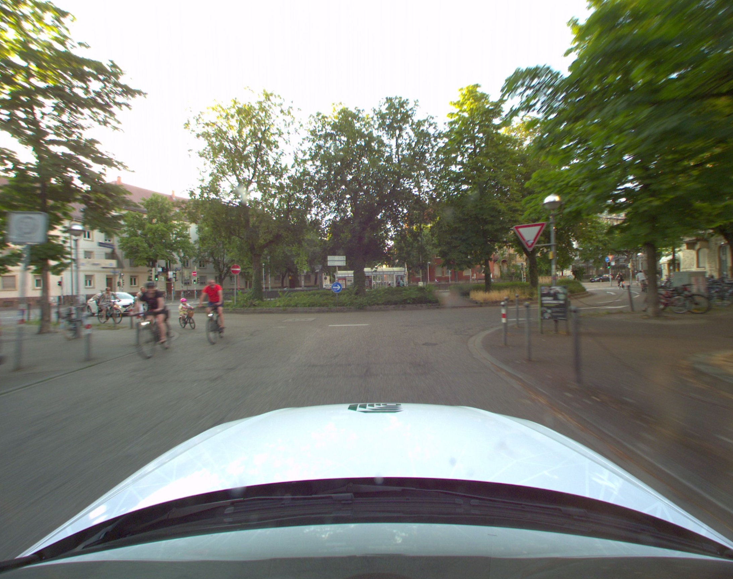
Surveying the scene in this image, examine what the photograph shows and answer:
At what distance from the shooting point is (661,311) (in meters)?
12.2

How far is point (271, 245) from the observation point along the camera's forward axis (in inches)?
831

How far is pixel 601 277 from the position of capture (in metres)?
60.2

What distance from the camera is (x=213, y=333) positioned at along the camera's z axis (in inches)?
415

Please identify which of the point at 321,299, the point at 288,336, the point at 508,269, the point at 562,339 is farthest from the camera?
the point at 508,269

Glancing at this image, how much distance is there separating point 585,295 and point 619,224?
49.7ft

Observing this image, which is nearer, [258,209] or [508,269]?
[258,209]

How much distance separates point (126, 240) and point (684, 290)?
5303 cm

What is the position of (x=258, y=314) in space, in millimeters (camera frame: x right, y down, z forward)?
(-5778, 1327, 17497)

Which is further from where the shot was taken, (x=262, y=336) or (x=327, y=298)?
(x=327, y=298)

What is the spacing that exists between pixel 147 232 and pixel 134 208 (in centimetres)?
3735

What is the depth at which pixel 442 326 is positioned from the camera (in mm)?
10305

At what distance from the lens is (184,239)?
47.3 meters

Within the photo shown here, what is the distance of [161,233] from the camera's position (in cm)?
4315

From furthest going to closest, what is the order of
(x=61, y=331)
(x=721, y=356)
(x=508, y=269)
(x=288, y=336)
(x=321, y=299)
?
(x=508, y=269) → (x=321, y=299) → (x=61, y=331) → (x=288, y=336) → (x=721, y=356)

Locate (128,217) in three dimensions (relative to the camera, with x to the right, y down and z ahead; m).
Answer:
(-9.10, -2.72, 12.42)

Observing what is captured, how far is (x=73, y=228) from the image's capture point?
10010mm

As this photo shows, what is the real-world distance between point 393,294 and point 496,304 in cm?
609

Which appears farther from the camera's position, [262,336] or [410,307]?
[410,307]

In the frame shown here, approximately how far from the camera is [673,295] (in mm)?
11826

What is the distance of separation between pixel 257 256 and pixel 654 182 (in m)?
19.5

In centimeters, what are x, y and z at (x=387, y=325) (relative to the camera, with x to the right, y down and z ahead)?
(70, 120, 1100)

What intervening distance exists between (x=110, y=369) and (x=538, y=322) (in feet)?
36.7
